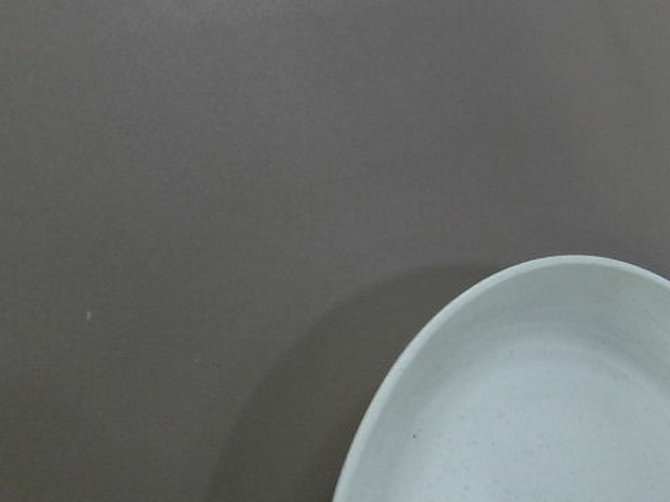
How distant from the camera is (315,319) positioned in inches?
7.55

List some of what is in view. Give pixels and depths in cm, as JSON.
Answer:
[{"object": "plate", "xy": [577, 447], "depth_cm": 21.3}]

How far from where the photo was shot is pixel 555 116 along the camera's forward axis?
0.256 metres

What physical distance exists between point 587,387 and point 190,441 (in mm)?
138

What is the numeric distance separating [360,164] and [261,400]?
83mm

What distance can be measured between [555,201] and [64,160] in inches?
6.80

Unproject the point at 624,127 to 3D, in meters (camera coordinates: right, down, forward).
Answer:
(0.124, -0.053, 0.271)

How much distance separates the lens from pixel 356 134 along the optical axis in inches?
8.44

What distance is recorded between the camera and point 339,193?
20.6 cm

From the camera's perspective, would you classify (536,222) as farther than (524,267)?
Yes

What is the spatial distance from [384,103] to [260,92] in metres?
0.045

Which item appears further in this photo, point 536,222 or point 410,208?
point 536,222

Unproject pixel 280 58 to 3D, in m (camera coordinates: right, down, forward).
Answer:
(-0.017, -0.063, 0.210)

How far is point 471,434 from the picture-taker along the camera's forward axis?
0.198m

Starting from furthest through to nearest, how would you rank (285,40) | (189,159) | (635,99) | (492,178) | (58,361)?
(635,99) → (492,178) → (285,40) → (189,159) → (58,361)

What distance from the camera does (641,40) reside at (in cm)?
29.1

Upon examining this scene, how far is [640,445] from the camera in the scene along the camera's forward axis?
0.224m

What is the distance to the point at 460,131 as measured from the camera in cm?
23.3
